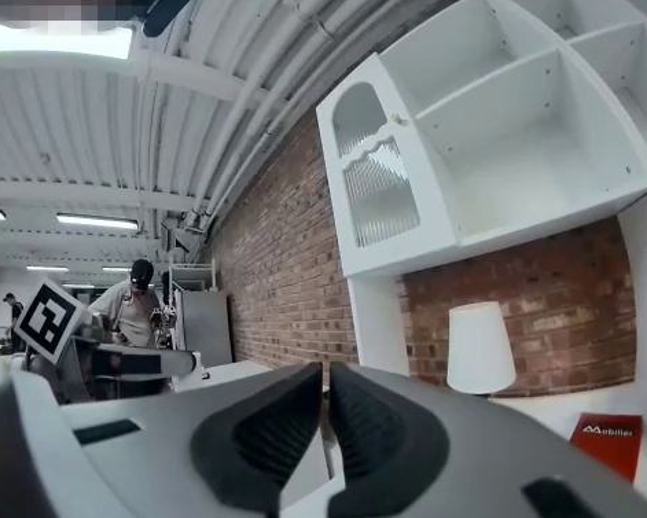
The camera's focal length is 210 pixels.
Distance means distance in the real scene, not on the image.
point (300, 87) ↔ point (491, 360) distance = 169.7 centimeters
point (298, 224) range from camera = 132.3 centimeters
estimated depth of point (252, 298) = 185.4 centimeters
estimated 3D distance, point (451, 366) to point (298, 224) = 113.1 centimeters
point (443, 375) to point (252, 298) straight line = 164.6 centimeters
